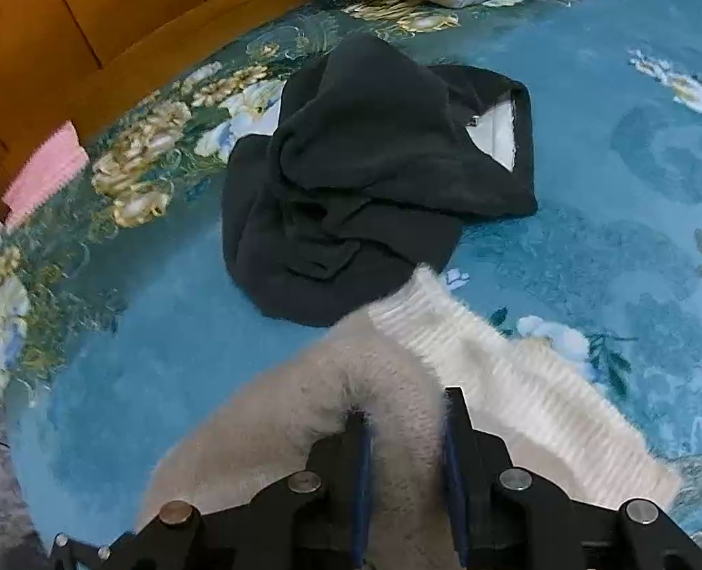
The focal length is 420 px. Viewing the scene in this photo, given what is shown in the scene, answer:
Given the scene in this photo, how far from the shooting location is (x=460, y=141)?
1.331 ft

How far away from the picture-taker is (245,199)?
45.2 centimetres

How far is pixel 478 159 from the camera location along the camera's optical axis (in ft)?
1.29

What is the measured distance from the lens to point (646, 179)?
36.7cm

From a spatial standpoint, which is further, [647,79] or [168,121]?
[168,121]

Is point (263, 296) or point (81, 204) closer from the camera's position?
point (263, 296)

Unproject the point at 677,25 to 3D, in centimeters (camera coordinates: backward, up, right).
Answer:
(-53.5, 55.2, 64.8)

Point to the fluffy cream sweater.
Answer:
(295, 406)

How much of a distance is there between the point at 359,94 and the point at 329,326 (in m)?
0.20

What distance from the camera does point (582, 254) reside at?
1.126ft

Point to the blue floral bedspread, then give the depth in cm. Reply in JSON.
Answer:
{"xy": [643, 153], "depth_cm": 38.6}

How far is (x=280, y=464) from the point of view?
99mm

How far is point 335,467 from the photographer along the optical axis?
0.09 m

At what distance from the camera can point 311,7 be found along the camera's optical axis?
31.78 inches

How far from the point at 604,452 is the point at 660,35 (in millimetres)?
783

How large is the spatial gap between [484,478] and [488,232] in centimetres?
33.9

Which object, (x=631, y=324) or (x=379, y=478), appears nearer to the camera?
(x=379, y=478)

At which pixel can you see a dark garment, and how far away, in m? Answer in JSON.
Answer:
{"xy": [370, 174], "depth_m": 0.344}

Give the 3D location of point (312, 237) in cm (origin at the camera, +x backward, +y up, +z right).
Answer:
(-38.4, 4.4, -3.6)

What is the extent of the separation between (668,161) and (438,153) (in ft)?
0.94
